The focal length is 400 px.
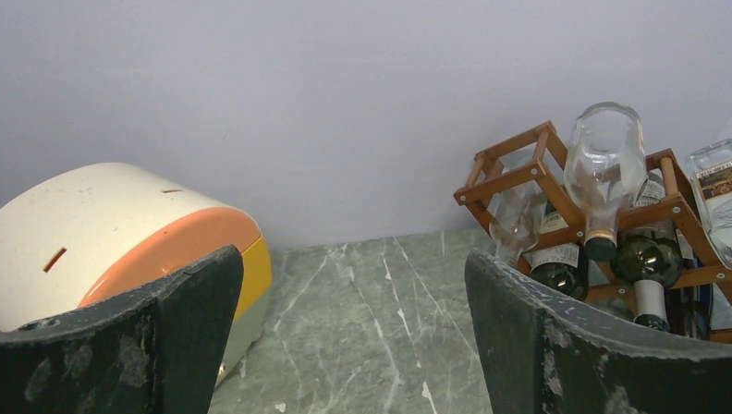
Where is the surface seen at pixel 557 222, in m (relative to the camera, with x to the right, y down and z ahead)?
(0.258, 0.021, 0.533)

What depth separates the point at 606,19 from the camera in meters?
0.56

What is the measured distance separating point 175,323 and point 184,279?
0.01 meters

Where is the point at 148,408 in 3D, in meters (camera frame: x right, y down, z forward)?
(-0.048, 0.044, 0.086)

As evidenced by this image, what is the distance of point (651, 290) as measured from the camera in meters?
0.42

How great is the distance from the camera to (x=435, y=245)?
70.2cm

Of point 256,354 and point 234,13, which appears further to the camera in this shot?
point 256,354

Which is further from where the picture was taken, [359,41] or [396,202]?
[396,202]

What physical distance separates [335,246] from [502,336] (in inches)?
23.34

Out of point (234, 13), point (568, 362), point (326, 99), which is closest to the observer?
point (568, 362)

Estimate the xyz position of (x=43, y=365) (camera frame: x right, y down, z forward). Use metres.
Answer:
(-0.048, 0.024, 0.059)

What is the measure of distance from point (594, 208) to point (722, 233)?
0.13m

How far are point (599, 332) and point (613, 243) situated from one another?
39.1cm

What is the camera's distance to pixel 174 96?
51.4 centimetres

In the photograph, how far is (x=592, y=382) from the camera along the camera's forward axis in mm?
64

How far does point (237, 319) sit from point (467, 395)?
0.29 meters

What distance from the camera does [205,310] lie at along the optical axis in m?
0.12

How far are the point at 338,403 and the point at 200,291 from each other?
42.6cm

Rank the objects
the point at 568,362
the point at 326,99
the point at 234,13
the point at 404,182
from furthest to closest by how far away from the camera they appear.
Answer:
1. the point at 404,182
2. the point at 326,99
3. the point at 234,13
4. the point at 568,362

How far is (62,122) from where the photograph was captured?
1.656 feet

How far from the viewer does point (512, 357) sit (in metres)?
0.10

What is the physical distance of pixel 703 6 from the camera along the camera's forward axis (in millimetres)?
576

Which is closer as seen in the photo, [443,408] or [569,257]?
[443,408]
